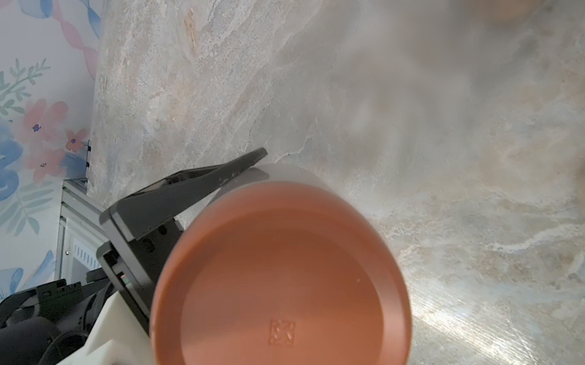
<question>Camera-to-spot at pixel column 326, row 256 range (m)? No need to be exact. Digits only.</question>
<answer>0.10</answer>
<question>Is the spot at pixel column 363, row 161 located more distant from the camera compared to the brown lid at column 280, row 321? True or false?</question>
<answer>True.</answer>
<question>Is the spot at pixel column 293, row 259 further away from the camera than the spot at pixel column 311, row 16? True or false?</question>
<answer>False.</answer>
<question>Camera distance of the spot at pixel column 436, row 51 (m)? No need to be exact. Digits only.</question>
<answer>0.33</answer>
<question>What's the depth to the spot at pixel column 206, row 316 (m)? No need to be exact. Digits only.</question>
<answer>0.10</answer>
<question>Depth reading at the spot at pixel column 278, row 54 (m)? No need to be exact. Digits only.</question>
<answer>0.42</answer>
